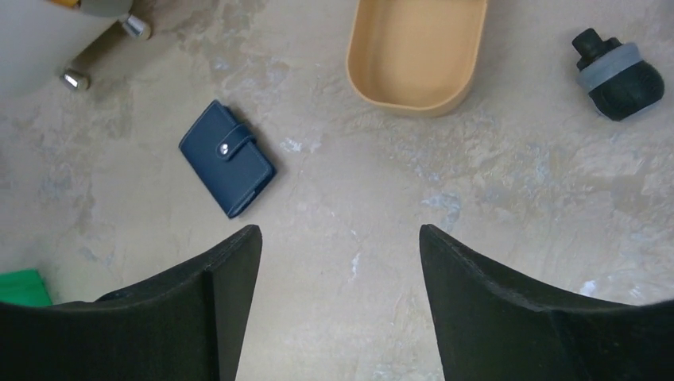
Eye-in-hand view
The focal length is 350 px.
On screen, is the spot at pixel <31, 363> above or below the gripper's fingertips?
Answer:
below
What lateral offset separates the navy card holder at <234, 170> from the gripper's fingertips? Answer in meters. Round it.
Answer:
left by 0.11 meters
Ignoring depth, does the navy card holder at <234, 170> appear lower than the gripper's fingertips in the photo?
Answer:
no
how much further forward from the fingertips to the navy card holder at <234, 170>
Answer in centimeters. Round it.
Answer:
~16 centimeters
